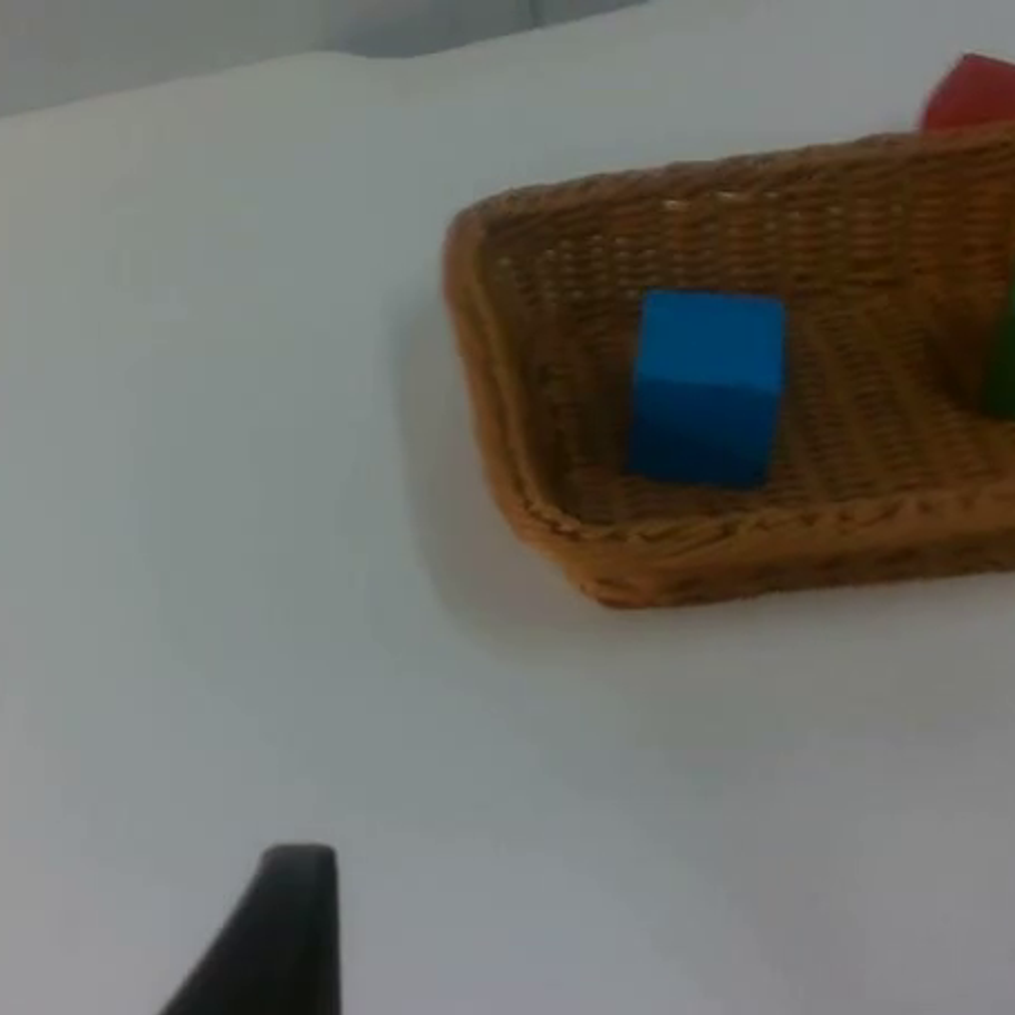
[request] Checking: how far is the blue cube at pixel (710, 346) from my camera right now? Roughly is fine.
[reply] 19 inches
[request] width check, the blue cube at pixel (710, 346) vs 0.81 inches: is it wider
[reply] Yes
